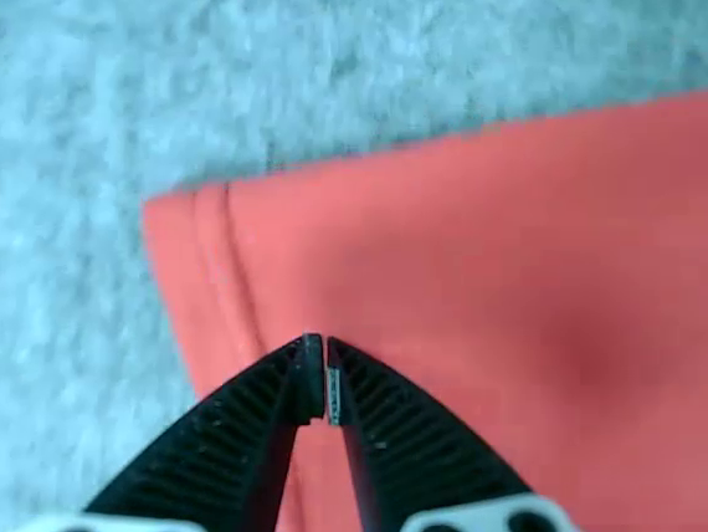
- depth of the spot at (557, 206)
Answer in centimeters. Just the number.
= 12.7
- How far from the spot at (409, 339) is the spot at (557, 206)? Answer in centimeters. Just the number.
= 4.5
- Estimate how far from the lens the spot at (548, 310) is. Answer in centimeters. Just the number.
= 13.3
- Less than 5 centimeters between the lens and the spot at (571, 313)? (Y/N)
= N
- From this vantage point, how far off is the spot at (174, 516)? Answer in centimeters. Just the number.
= 7.9
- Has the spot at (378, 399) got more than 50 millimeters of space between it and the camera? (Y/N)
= Y
